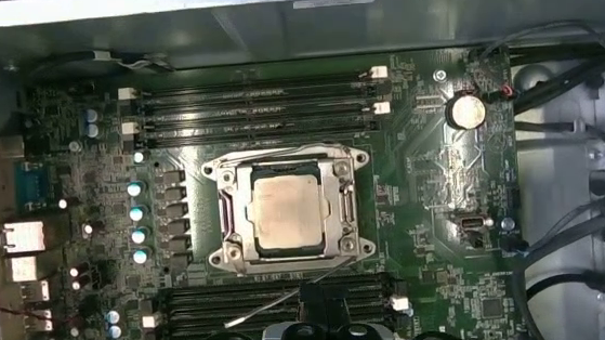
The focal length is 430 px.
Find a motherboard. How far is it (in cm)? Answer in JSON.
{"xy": [183, 195], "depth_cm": 26.3}
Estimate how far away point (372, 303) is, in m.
0.262
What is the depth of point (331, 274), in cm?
26.5
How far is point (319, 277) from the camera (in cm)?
26.3
